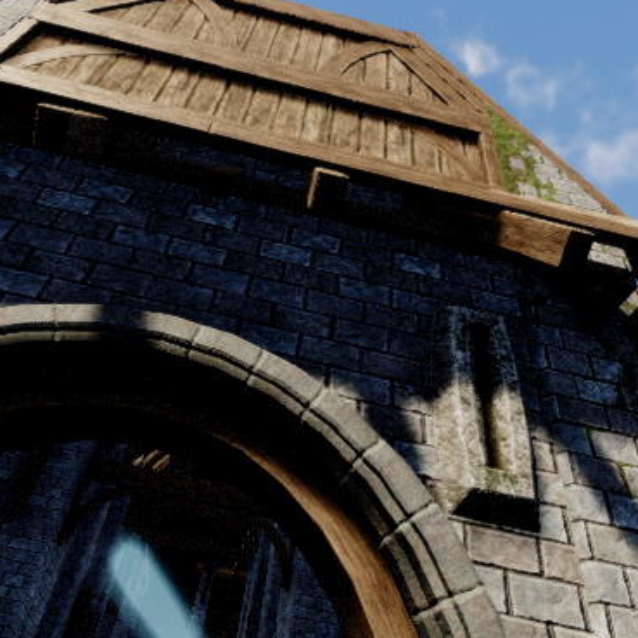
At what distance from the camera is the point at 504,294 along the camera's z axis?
3.91m

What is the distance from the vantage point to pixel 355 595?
255cm

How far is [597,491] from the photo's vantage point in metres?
3.02

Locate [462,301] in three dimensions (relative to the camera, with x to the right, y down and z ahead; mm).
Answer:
(960, -134, 3769)

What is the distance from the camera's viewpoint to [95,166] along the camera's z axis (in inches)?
149

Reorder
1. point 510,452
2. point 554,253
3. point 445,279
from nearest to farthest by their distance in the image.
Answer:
point 554,253, point 510,452, point 445,279

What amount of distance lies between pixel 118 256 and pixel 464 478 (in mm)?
2316

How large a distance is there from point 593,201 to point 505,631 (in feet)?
12.2

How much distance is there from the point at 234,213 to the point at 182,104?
4.93 feet

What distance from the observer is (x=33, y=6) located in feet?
16.1

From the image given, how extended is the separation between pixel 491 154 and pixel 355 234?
1940 millimetres

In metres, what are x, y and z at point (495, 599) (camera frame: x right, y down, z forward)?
(0.78, 1.23, 2.59)

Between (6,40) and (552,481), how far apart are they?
5272 millimetres

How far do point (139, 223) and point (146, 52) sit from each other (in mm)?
2379

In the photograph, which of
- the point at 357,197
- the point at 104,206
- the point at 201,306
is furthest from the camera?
the point at 357,197

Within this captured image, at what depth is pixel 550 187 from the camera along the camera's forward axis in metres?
4.88

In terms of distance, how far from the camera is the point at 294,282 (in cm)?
352

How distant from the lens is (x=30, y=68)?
14.6 feet

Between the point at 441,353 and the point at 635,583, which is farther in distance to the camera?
the point at 441,353

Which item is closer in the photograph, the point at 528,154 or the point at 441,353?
the point at 441,353

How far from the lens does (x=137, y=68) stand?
4826mm

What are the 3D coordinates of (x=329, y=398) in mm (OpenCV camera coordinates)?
(46, 373, 2720)

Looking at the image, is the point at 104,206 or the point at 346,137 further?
the point at 346,137
